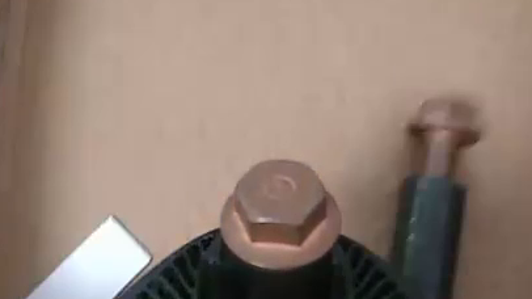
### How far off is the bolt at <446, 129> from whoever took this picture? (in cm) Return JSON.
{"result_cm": 17.4}

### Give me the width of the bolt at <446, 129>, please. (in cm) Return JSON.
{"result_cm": 2.0}

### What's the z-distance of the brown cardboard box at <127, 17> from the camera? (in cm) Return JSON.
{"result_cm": 20.2}

